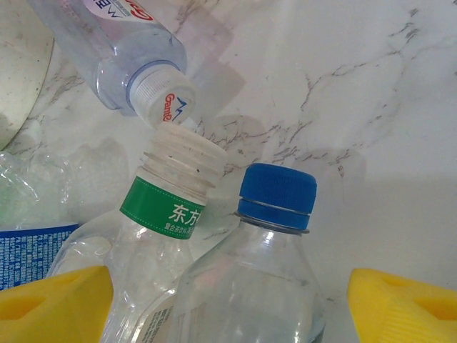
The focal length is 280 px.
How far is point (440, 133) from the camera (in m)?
0.118
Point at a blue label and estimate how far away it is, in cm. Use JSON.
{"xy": [27, 250], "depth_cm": 15.5}
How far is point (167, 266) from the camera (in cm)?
12.2
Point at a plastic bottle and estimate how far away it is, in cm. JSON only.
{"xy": [129, 58], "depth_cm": 14.1}
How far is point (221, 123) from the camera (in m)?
0.164
